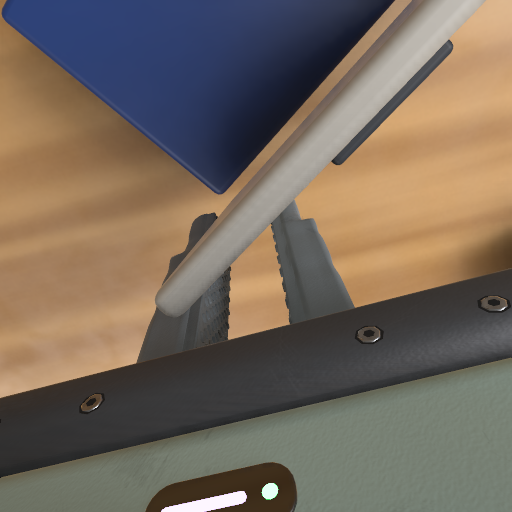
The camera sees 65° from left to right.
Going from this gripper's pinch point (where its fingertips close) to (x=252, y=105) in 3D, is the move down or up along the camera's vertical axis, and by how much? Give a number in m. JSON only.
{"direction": "up", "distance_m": 0.056}

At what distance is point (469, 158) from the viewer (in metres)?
0.255

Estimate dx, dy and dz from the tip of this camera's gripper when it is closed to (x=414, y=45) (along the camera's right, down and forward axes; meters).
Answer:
(0.031, -0.023, -0.116)

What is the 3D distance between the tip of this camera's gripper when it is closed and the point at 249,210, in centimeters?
10.3

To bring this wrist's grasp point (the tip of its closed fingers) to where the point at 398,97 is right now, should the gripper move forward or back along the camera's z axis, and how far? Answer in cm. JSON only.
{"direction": "back", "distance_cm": 6.9}

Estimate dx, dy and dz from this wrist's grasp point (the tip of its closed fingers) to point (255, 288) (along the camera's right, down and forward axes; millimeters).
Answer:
(3, 36, 106)

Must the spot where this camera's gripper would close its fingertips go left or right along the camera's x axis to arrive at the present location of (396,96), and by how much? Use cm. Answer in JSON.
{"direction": "right", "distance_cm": 4.4}

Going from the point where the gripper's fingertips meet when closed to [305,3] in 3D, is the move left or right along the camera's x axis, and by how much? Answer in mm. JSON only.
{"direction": "right", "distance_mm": 24}

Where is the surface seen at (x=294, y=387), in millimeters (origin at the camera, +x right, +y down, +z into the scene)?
(6, 20, 62)

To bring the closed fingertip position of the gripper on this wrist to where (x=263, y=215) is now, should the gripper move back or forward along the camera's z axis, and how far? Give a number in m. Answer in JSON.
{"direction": "back", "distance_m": 0.103}

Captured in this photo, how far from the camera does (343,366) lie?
2.49 inches

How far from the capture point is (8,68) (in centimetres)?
22.2

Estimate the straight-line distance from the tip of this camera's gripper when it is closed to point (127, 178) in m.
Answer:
0.108

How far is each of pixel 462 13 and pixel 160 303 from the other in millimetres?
80

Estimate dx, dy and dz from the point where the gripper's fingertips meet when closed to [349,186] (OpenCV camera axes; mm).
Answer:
(64, -32, 75)

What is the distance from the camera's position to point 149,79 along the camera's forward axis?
17.8cm

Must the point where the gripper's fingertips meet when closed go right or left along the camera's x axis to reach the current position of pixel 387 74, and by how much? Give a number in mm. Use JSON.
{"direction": "right", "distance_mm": 27}

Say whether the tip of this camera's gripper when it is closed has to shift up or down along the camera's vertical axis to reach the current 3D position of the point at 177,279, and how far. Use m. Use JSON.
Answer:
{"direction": "down", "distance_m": 0.018}
